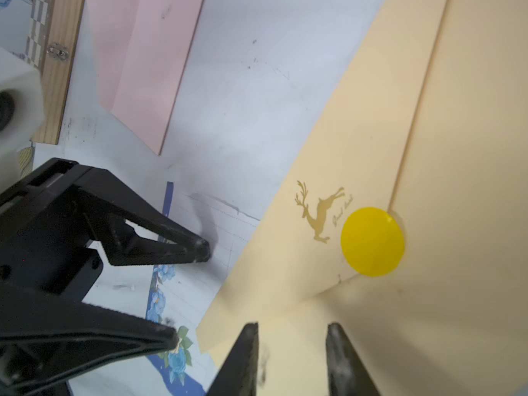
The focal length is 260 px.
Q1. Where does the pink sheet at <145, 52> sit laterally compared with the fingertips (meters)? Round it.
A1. 0.13 meters to the left

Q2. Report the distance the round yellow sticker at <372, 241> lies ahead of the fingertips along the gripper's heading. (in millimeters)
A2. About 25 millimeters

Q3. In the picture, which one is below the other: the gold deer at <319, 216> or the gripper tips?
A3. The gripper tips

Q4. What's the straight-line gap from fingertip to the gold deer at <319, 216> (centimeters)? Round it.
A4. About 5 centimeters

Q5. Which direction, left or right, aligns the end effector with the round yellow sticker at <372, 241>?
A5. Right

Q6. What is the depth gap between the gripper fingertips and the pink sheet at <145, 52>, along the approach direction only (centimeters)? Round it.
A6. About 20 centimeters

